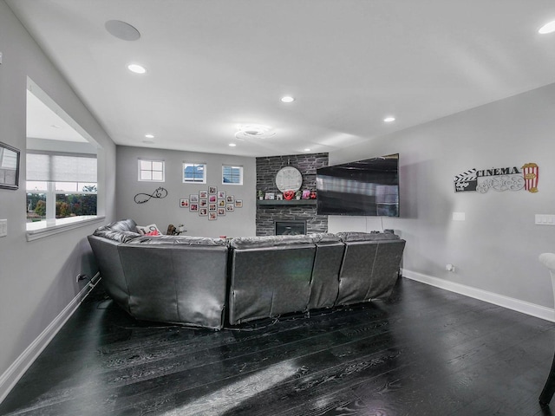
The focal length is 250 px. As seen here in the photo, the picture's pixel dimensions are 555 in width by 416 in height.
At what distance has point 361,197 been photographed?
15.6ft

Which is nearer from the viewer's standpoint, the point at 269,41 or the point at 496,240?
the point at 269,41

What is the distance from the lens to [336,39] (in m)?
2.13

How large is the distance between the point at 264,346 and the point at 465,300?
2894 mm

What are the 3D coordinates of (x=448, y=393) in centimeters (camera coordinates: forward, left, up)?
(172, -116, -126)

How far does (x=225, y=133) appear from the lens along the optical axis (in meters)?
4.82

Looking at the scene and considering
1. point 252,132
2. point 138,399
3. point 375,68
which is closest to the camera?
point 138,399

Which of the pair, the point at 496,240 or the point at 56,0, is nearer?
the point at 56,0

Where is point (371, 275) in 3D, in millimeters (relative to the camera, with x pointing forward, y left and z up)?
(3094, -1151, -822)

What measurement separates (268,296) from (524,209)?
326cm

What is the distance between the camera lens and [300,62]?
8.12 feet

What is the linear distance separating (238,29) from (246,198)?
5202mm

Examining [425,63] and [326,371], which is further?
[425,63]

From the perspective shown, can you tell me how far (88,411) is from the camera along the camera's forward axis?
1.54 metres

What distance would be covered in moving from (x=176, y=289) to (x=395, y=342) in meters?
2.14

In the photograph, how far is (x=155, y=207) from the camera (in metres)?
6.21

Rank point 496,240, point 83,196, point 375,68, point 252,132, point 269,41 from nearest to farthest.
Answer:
point 269,41 → point 375,68 → point 496,240 → point 252,132 → point 83,196

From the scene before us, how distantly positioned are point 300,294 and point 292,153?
4605mm

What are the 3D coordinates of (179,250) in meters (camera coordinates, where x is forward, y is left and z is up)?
(2.41, 0.93, -0.40)

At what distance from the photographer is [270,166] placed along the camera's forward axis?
703 centimetres

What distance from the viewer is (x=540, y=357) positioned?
2111 mm

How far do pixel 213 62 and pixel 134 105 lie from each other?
1725 millimetres

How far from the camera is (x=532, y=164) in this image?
3010mm
